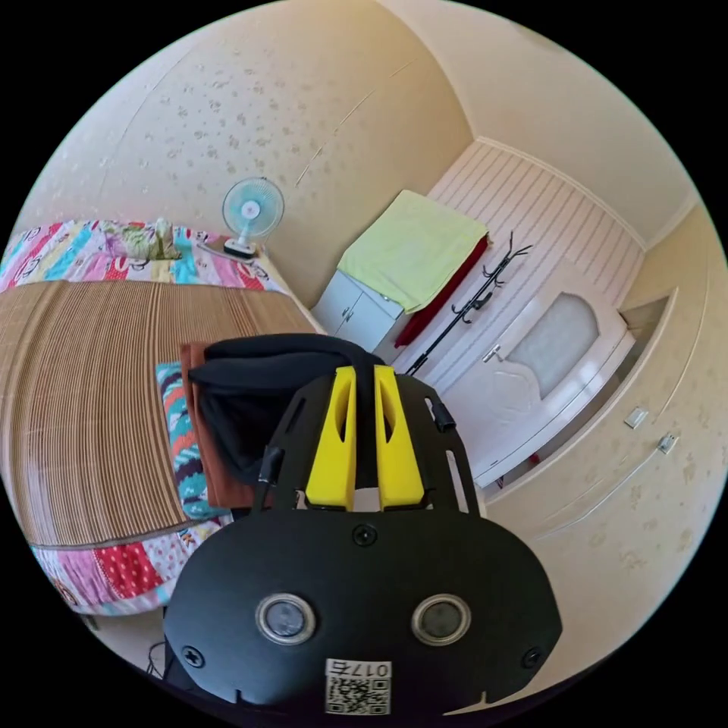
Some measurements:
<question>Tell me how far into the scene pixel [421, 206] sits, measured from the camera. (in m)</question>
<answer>1.97 meters</answer>
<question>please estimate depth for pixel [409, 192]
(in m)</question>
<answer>2.01 meters</answer>
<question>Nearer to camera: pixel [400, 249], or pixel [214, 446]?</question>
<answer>pixel [214, 446]</answer>
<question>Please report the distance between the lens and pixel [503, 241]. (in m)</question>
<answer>1.89 meters</answer>
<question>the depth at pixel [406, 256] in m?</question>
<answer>2.08 meters</answer>
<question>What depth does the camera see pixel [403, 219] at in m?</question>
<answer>2.06 meters</answer>
